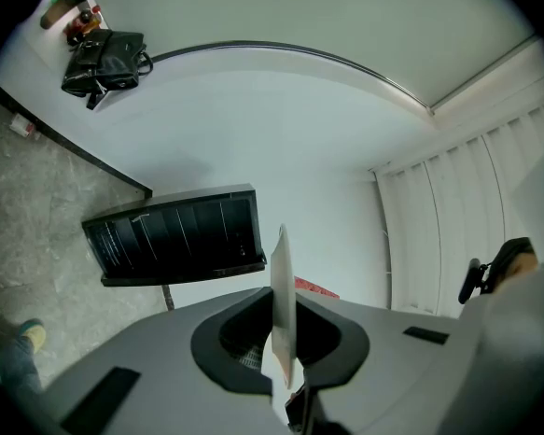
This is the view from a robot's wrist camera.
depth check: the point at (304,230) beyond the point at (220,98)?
yes
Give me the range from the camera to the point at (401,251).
1.485 m
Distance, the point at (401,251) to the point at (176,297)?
2.761 m
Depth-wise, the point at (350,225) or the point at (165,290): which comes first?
the point at (165,290)
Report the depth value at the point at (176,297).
1.151 m
